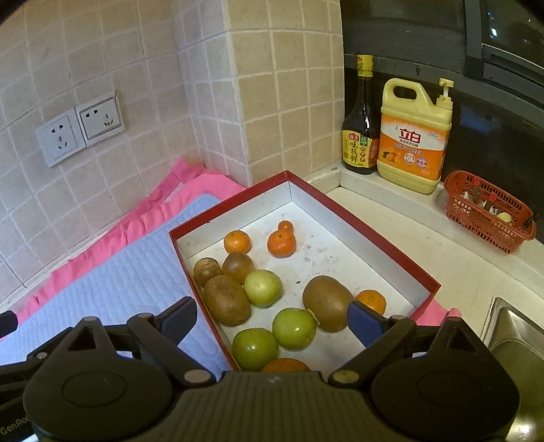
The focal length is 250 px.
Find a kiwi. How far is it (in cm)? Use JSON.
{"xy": [327, 300], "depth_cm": 26.5}
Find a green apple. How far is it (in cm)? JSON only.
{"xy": [293, 326], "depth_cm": 26.1}
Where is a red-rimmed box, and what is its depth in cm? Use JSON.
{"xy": [337, 246], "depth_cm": 36.9}
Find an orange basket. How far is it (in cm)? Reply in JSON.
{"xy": [482, 223], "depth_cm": 33.4}
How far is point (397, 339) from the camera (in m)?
0.072
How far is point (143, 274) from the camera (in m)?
0.393
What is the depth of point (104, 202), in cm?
43.9
